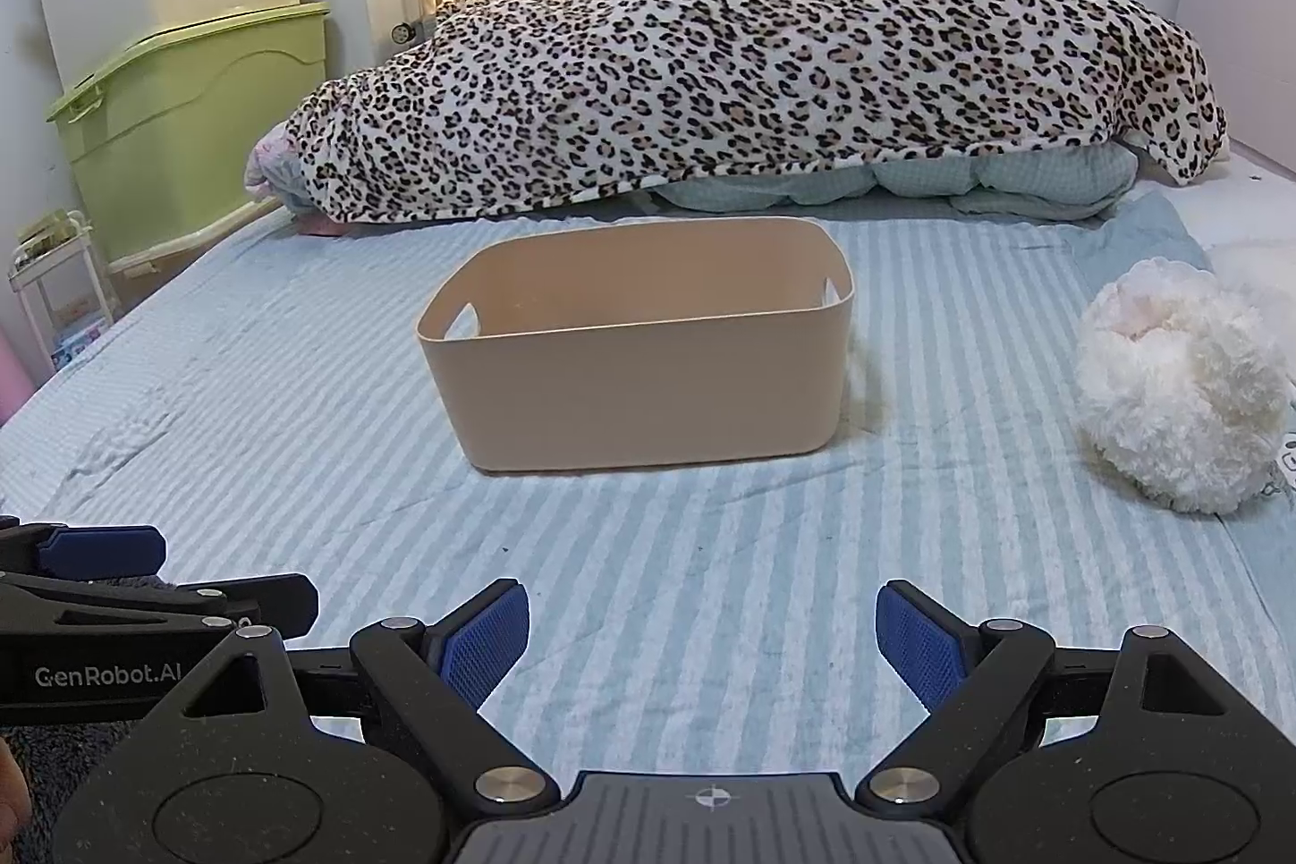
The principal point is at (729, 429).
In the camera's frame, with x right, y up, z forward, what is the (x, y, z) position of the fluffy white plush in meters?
[0.301, 0.029, 0.354]
